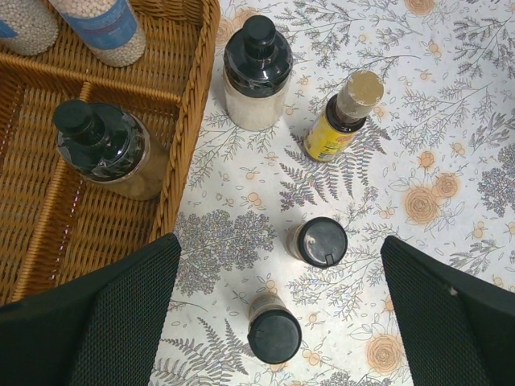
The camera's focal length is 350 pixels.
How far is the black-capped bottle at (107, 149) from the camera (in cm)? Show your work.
True span: about 5.9 cm
Edges: (93, 181), (125, 111)
Span in the image = sqrt((125 - 93)^2 + (181 - 111)^2) = 77 px
Depth = focal length * true span / span in the image = 350 * 5.9 / 77 = 26.8 cm
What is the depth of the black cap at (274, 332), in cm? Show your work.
True span: about 4.0 cm
Edges: (274, 310), (274, 363)
Span in the image = 363 - 310 = 53 px
Depth = focal length * true span / span in the image = 350 * 4.0 / 53 = 26.4 cm
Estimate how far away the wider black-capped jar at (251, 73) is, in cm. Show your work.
True span: about 5.6 cm
Edges: (224, 73), (290, 73)
Span in the image = 290 - 224 = 66 px
Depth = focal length * true span / span in the image = 350 * 5.6 / 66 = 29.7 cm
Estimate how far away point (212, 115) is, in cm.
38.9
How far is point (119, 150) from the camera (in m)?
0.254
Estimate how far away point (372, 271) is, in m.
0.387
